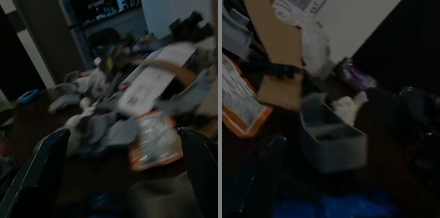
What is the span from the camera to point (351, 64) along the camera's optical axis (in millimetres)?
587

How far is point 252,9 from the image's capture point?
307 mm

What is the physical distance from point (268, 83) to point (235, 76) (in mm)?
34

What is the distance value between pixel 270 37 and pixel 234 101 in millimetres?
115

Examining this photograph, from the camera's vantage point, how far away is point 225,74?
0.726 ft

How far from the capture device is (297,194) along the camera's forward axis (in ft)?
0.620

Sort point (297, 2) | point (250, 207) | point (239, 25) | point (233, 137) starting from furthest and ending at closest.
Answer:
point (297, 2) > point (239, 25) > point (233, 137) > point (250, 207)

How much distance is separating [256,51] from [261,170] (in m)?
0.223

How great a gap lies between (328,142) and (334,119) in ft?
0.146

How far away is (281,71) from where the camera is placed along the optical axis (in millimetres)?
259

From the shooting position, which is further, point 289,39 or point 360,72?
point 360,72

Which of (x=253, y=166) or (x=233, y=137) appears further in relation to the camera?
(x=233, y=137)

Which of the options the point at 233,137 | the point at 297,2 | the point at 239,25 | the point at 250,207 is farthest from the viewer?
the point at 297,2

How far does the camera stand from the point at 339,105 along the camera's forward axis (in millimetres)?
349

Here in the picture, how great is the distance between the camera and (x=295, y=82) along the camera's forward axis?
273 millimetres

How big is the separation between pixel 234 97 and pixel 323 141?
0.087m

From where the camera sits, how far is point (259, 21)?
11.84 inches

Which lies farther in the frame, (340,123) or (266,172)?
(340,123)

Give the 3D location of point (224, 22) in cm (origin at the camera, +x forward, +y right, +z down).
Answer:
(27.7, -12.1, -9.9)

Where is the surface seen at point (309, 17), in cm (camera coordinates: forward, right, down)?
(38.9, -3.5, -14.8)

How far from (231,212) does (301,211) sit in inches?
4.99

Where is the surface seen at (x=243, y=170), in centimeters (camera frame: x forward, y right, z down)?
(7.5, -2.7, 1.9)

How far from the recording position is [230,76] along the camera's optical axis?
0.225m
